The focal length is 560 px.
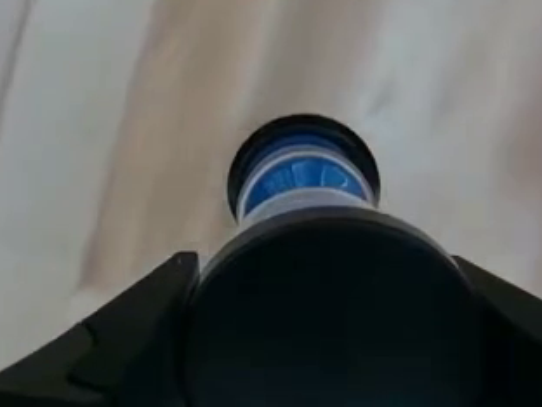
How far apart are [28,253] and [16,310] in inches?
0.91

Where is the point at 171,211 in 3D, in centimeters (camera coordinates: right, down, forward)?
(-3.9, 0.3, 21.9)

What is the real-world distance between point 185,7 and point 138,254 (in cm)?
9.6

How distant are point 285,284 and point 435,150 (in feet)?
0.519

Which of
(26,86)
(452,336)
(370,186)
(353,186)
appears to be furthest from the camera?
(26,86)

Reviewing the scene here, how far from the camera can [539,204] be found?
0.753 feet

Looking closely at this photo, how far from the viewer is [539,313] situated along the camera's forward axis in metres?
0.080

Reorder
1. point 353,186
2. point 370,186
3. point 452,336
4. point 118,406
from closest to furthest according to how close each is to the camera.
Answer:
1. point 118,406
2. point 452,336
3. point 353,186
4. point 370,186

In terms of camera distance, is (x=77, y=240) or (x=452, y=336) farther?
(x=77, y=240)

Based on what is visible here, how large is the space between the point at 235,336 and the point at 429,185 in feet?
0.523

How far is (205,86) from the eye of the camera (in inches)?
8.45

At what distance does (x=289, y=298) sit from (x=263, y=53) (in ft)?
0.493

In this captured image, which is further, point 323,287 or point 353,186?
point 353,186

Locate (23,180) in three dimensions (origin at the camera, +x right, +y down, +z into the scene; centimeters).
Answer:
(-9.5, -0.9, 21.3)

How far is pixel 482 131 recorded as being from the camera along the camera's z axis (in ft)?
0.736

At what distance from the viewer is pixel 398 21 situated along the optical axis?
0.712ft

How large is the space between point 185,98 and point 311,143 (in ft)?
0.250

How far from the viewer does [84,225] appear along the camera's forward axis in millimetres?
217

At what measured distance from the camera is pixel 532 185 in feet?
0.749

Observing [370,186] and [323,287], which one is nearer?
[323,287]

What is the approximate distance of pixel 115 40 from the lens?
210 mm

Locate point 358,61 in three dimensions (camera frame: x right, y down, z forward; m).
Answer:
(0.034, -0.055, 0.218)

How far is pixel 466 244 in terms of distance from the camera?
229mm
